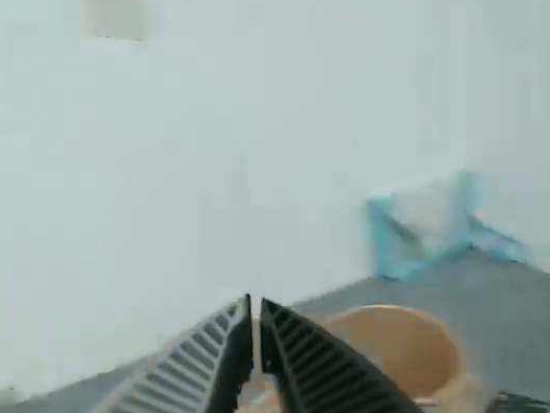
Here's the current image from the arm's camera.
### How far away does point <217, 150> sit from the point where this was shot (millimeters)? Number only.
503

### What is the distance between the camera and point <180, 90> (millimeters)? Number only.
463

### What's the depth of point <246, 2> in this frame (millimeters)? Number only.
466

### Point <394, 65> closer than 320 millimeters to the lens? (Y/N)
N.

